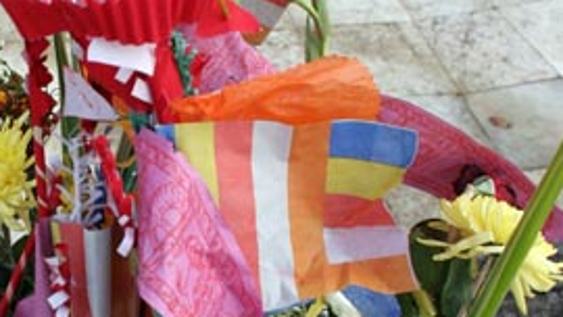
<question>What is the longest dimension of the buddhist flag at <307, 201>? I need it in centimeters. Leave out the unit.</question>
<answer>17.6</answer>
